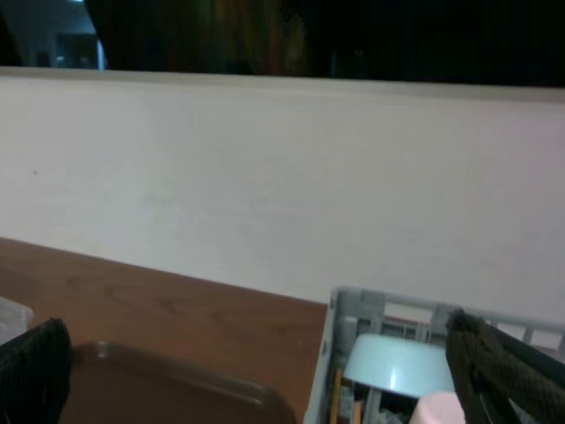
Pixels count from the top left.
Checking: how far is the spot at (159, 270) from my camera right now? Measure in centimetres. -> 75.0
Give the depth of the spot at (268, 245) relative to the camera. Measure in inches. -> 26.8
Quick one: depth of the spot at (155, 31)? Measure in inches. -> 27.1
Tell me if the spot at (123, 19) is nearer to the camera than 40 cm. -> no
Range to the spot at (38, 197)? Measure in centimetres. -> 78.6
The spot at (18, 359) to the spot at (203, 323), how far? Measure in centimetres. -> 55.2
